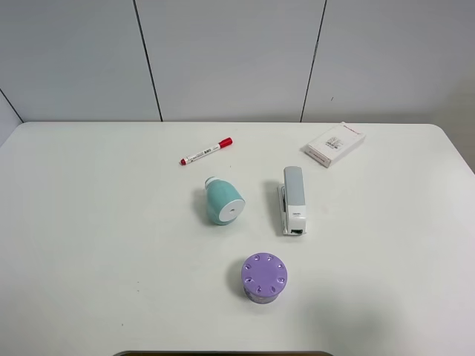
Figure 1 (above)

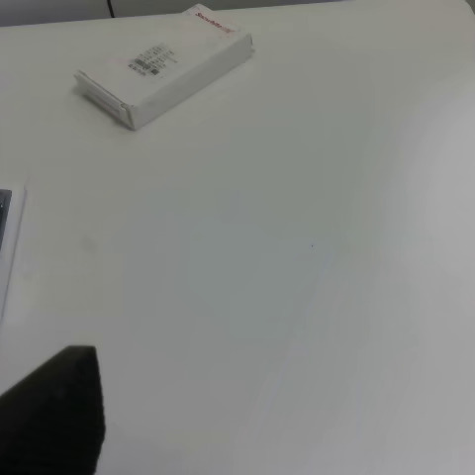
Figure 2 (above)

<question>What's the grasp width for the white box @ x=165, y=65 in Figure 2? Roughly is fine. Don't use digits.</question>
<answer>seven centimetres</answer>
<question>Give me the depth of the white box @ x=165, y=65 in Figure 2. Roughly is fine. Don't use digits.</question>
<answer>fifty-five centimetres</answer>
